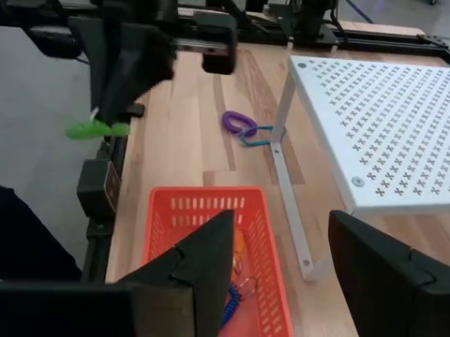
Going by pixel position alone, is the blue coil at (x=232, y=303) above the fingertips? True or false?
false
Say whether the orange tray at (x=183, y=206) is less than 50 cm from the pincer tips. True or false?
true
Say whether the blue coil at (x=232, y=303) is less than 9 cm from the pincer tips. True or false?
false
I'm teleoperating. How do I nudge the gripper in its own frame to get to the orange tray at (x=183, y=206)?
8.2 cm left / 8.9 cm down / 18.4 cm forward
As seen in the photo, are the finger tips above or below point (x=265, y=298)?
above
